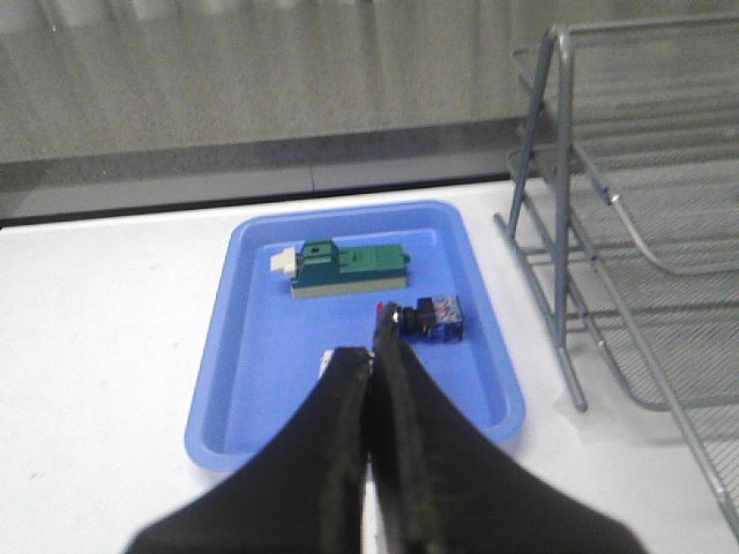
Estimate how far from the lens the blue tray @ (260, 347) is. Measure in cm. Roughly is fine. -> 54
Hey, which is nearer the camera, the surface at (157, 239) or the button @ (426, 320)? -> button @ (426, 320)
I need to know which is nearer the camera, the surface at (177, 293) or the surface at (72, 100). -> surface at (177, 293)
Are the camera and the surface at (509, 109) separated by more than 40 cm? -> Yep.
